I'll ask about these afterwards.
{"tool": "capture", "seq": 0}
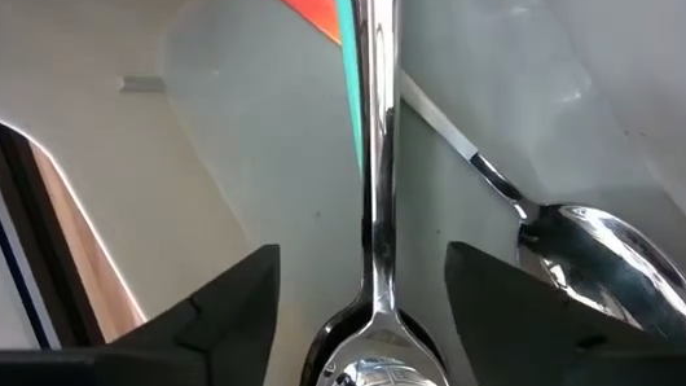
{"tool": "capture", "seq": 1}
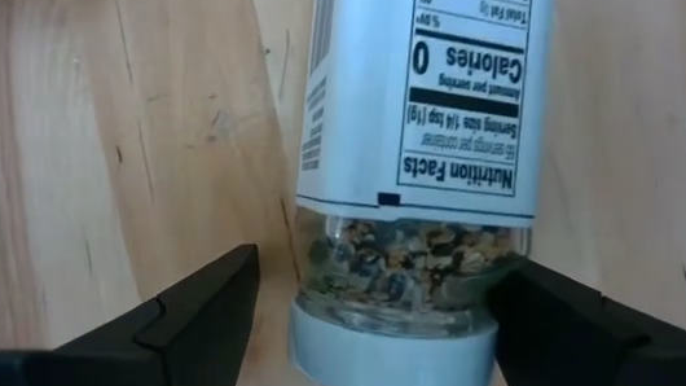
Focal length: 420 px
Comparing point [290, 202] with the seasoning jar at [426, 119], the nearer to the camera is the seasoning jar at [426, 119].
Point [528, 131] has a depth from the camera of 7.7 cm.
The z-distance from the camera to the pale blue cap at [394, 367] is 7.2 cm.
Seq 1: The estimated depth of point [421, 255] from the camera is 7.4 cm.
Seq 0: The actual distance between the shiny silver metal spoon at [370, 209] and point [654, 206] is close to 8.2 cm.
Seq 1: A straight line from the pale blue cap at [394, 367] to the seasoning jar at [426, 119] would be 4.3 cm long.
